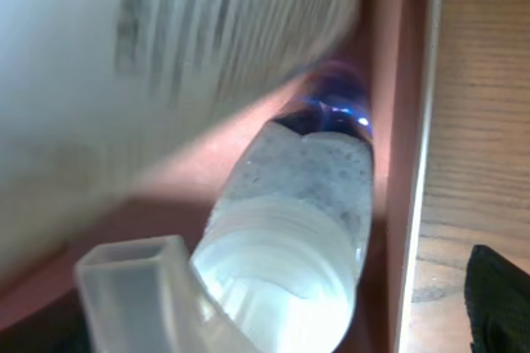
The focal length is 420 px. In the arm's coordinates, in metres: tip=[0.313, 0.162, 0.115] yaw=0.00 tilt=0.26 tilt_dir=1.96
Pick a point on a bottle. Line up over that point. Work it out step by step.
Bottle: pixel (280, 254)
Spot straight below the gripper: (340, 146)
Offset right in the picture ≈ -0.009 m
Offset up in the picture ≈ 0.000 m
Picture right, in the arm's axes = (cos(yaw), sin(yaw)) = (cos(0.00), sin(0.00)) = (1.000, 0.000)
Picture up, in the arm's axes = (-sin(yaw), cos(yaw)) = (0.000, 1.000)
Move = offset right · picture right + offset up · picture up = -0.009 · (1.000, 0.000) + 0.000 · (0.000, 1.000) = (-0.009, 0.000) m
Goal = tip + move = (0.313, 0.162) + (-0.009, 0.000) = (0.304, 0.162) m
Distance to move = √((-0.009)² + 0.000²) = 0.009 m
Lined up before the move (within 0.02 m)? 0.009 < 0.02, so yes
